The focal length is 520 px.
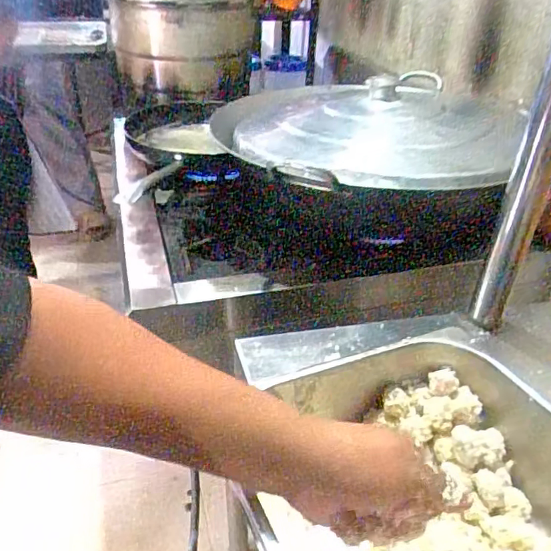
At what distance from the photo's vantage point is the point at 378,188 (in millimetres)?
683

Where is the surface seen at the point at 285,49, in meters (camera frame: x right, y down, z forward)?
(0.041, -0.894, 2.070)

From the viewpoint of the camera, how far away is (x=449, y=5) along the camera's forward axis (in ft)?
3.937

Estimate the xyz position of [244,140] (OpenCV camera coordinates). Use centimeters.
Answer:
(-4.9, -21.4, 82.9)

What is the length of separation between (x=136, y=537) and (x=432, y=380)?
38.12 inches

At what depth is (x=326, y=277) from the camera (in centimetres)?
76.6

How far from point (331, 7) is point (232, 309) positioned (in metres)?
1.267

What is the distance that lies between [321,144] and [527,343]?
39.3 cm

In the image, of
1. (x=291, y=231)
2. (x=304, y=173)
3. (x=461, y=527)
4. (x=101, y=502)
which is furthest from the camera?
(x=101, y=502)

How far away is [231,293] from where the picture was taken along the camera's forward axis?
0.743 metres

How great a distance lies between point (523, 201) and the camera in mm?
598

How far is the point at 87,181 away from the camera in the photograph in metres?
2.382

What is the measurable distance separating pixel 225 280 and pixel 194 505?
711 millimetres

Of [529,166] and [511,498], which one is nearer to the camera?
[511,498]

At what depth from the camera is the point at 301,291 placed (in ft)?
2.528

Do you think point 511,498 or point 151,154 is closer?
point 511,498

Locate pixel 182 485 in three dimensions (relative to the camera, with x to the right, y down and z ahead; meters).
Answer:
(-0.219, 0.495, 1.236)

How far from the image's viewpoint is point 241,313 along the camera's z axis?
770mm

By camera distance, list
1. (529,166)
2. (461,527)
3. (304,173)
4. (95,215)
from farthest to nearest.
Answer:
(95,215) > (304,173) > (529,166) > (461,527)

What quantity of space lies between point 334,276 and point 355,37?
1.144 meters

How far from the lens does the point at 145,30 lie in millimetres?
1223

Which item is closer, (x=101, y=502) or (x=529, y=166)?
(x=529, y=166)

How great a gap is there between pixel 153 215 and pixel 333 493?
2.290 feet
